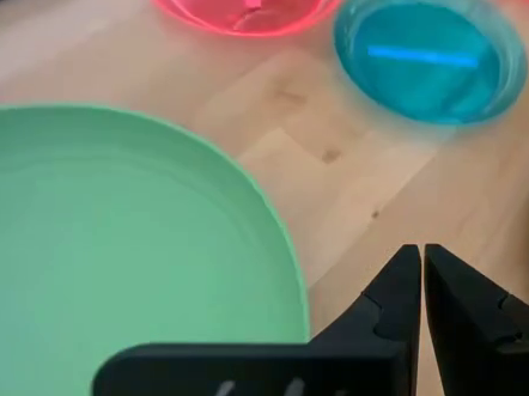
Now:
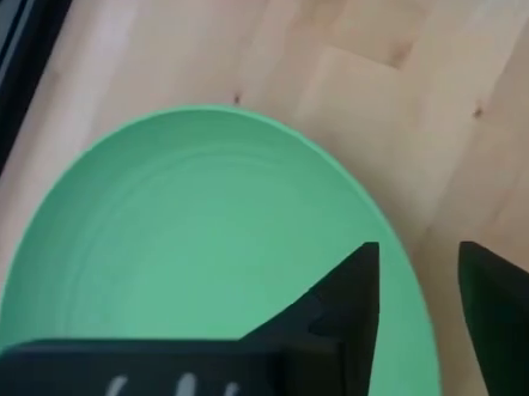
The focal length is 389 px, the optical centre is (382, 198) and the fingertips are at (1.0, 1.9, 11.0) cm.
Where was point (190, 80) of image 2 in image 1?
[146, 100]
